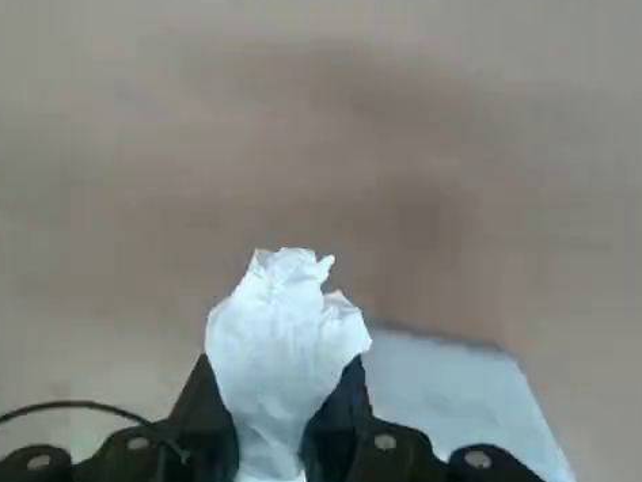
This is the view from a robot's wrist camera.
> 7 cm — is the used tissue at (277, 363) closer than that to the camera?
no
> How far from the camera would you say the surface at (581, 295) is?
~39.4 cm
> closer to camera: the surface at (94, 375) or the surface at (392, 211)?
the surface at (392, 211)
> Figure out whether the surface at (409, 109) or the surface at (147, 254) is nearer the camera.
the surface at (409, 109)
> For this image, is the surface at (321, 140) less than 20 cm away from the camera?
no
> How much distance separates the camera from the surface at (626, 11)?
~29.7 cm
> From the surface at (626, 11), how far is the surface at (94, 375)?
~47.2 cm
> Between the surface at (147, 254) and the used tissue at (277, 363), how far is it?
~28.8 cm
